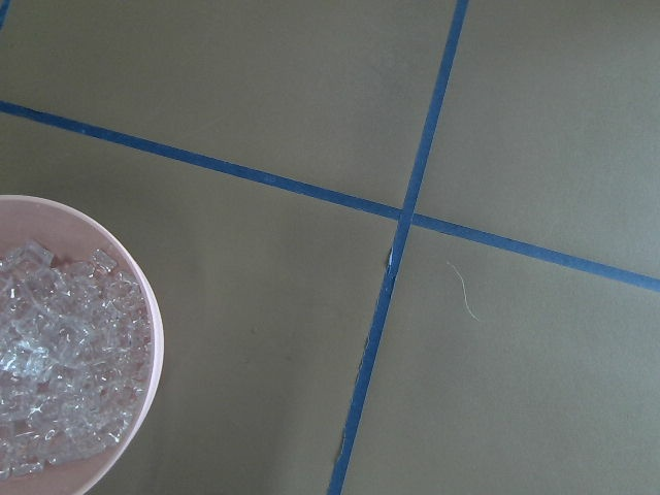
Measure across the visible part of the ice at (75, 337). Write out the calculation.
True size ~ 13.9 cm
Opposite edges: (75, 262), (75, 459)
Size in pixels = 459 - 262 = 197 px
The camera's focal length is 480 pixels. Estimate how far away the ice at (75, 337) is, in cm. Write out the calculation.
Distance from the camera = focal length * true size / size in pixels = 480 * 13.9 / 197 = 33.9 cm
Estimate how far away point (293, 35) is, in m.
0.431
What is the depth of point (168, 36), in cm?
42.9
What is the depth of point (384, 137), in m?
0.415
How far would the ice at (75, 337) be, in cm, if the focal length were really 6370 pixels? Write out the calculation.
Distance from the camera = focal length * true size / size in pixels = 6370 * 13.9 / 197 = 449.5 cm
